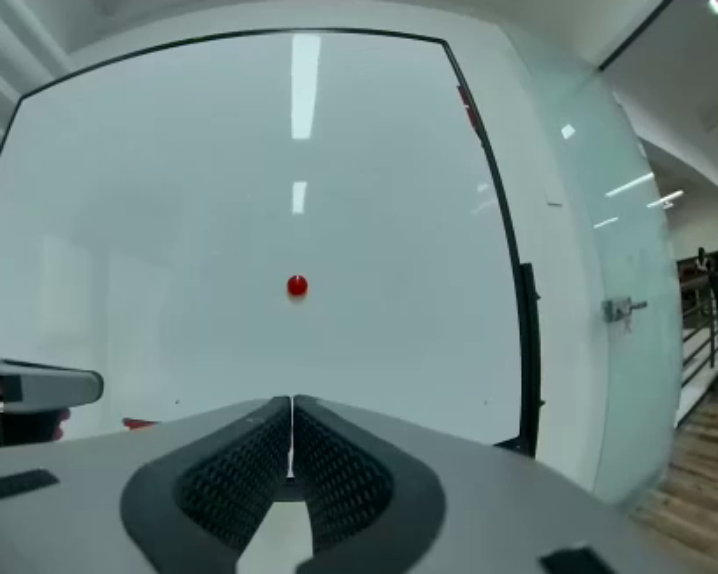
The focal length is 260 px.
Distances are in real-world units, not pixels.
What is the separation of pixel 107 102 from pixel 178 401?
0.629m

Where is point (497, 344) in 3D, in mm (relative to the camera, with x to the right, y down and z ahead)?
(239, 99, 447)

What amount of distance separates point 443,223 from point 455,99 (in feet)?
0.991

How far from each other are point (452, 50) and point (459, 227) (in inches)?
19.30

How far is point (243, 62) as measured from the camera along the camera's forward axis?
1.307ft

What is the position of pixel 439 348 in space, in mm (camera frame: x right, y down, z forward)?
(128, 96, 422)

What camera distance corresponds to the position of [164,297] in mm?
332

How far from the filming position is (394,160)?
43.9 centimetres

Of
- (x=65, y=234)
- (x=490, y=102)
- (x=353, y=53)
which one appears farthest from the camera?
(x=490, y=102)

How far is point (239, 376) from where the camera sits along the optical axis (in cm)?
34.9

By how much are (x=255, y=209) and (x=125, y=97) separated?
1.381 ft

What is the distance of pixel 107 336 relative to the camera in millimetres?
303

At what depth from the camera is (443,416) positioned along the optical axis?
1.353 ft

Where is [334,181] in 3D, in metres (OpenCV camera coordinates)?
(-0.036, -0.171, 0.410)

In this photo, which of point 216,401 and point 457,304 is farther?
point 457,304

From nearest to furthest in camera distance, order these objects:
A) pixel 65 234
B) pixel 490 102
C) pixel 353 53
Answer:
pixel 65 234
pixel 353 53
pixel 490 102

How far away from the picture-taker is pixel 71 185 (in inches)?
11.66

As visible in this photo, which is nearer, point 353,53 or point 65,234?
point 65,234

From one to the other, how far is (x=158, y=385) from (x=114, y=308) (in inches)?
5.73

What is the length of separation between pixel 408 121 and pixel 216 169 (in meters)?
0.363

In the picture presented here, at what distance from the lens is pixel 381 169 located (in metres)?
0.432

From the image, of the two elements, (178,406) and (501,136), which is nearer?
(178,406)

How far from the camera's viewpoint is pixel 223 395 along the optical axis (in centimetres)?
34.1
